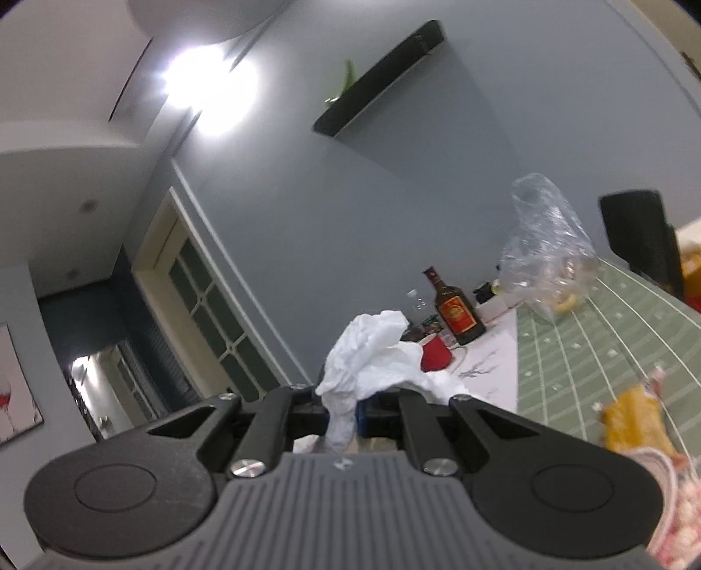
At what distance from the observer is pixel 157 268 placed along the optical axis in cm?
200.1

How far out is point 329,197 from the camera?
3.886ft

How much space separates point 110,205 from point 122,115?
0.564 metres

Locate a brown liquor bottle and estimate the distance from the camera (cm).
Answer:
(456, 307), 89.2 cm

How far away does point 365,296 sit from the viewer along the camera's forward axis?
1.212 metres

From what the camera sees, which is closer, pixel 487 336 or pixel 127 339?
pixel 487 336

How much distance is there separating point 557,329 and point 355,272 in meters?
0.780

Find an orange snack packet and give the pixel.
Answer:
[635,421]

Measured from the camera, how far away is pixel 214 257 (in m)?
1.518

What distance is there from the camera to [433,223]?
1039 millimetres

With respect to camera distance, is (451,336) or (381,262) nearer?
(451,336)

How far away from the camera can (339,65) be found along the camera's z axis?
1.029 m

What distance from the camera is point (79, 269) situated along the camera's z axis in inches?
71.05

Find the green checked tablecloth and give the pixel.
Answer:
(592, 351)

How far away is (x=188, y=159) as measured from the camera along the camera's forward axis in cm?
148.0

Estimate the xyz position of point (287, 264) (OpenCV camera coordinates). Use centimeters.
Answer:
(-24.3, -12.0, 133.6)

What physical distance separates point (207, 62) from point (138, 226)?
114.9cm

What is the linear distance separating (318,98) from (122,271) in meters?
1.937

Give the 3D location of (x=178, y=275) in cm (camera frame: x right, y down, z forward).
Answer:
(-108.4, -11.3, 191.1)

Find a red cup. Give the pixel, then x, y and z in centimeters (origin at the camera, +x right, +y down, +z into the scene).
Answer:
(436, 355), at (24.2, 16.7, 83.9)

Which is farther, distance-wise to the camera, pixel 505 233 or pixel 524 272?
pixel 505 233

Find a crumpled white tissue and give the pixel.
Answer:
[373,364]

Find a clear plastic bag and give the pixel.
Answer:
[548,259]
